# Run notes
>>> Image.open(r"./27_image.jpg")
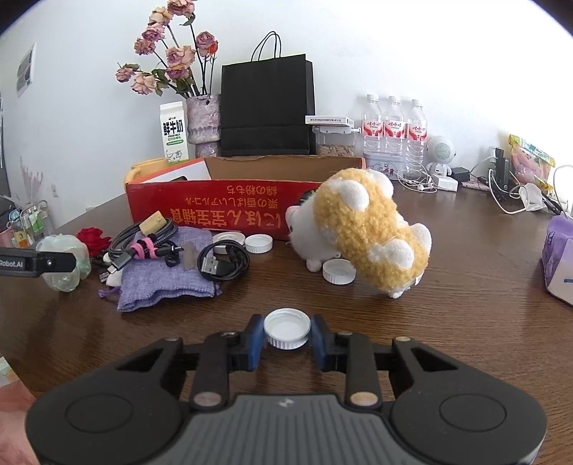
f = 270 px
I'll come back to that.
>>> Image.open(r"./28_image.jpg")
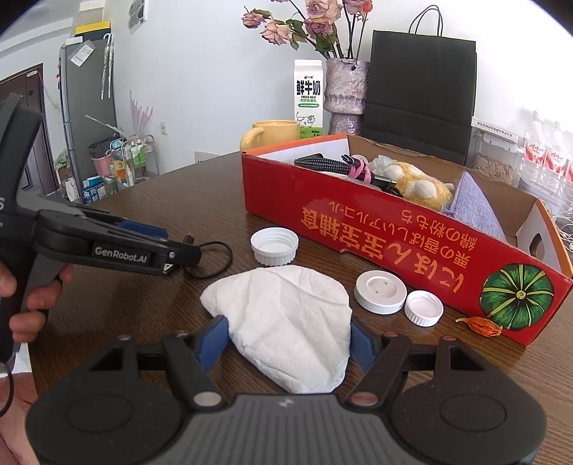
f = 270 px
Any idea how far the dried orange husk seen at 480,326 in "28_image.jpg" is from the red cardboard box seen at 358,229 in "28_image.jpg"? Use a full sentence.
The segment joining the dried orange husk seen at 480,326 in "28_image.jpg" and the red cardboard box seen at 358,229 in "28_image.jpg" has a length of 0.126 m.
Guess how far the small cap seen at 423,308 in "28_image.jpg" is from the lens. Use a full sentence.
The small cap seen at 423,308 in "28_image.jpg" has a depth from the camera of 0.173 m.
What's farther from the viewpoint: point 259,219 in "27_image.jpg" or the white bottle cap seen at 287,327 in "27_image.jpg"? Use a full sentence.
In terms of distance to the camera, between point 259,219 in "27_image.jpg" and the white bottle cap seen at 287,327 in "27_image.jpg" the larger belongs to point 259,219 in "27_image.jpg".
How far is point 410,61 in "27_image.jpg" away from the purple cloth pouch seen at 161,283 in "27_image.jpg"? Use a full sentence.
In the real scene, point 410,61 in "27_image.jpg" and the purple cloth pouch seen at 161,283 in "27_image.jpg" are separated by 0.807 m, point to point.
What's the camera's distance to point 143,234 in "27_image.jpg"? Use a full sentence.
From the lens, point 143,234 in "27_image.jpg" is about 0.286 m away.
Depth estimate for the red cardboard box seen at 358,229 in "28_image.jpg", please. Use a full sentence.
The camera is separated from the red cardboard box seen at 358,229 in "28_image.jpg" by 0.211 m.
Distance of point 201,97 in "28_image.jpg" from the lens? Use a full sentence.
Looking through the camera, point 201,97 in "28_image.jpg" is about 1.060 m away.
